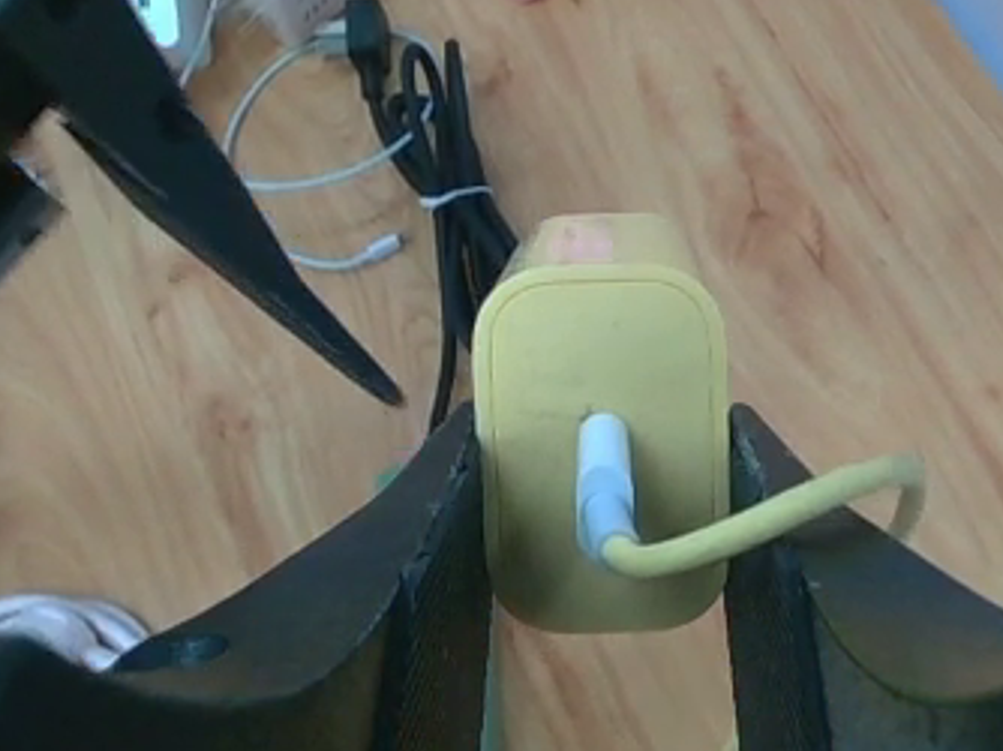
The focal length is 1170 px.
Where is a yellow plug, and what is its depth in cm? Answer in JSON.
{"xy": [599, 325], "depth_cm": 12.3}
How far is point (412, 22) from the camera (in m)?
0.642
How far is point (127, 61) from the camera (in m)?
0.200
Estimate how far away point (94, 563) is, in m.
0.520
